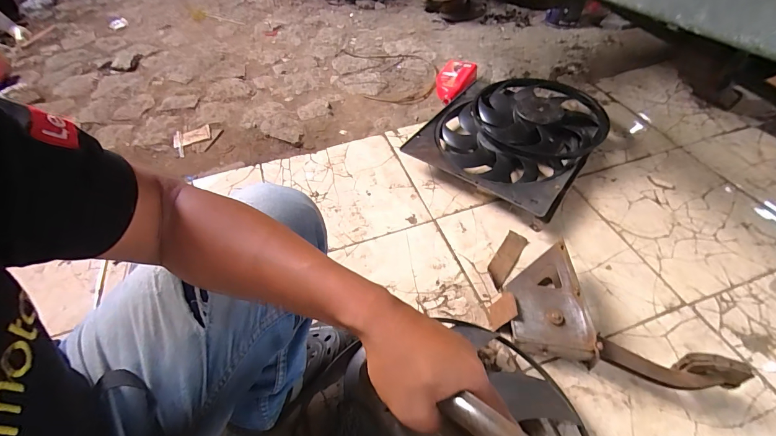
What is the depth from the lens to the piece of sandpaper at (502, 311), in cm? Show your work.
Edges: (488, 320), (516, 300)
Physical span across the line of sight ≈ 7.1 cm
Apparent span = √((516 - 488)² + (320 - 300)²) = 34 px
Focal length ≈ 350 px
Distance = focal length × physical span / apparent span = 350 × 7.1 / 34 = 73.1 cm
